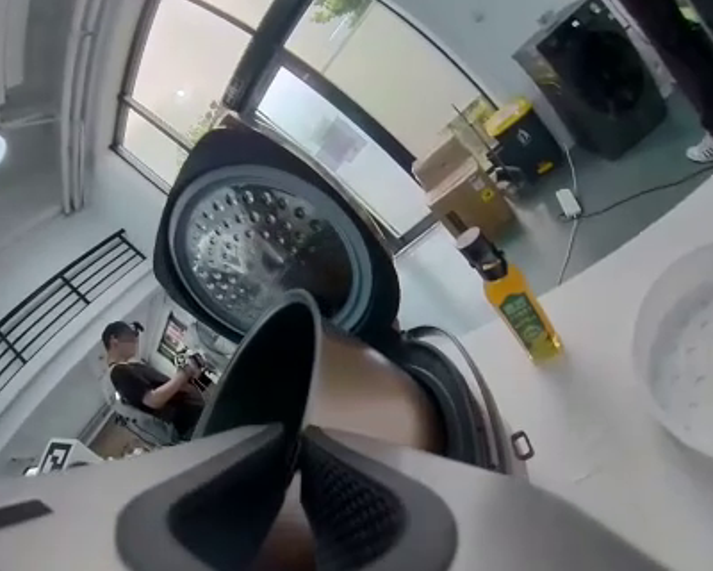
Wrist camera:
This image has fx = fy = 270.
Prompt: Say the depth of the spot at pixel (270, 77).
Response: 231.2 cm

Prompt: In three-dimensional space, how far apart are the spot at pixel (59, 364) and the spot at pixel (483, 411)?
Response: 432.4 cm

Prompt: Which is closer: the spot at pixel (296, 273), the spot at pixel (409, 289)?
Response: the spot at pixel (296, 273)

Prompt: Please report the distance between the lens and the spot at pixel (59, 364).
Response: 205.3 cm

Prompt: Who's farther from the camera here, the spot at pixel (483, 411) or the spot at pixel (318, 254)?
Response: the spot at pixel (318, 254)

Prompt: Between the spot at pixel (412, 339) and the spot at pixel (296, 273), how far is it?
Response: 14.0 cm

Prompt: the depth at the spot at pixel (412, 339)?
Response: 27.8 cm

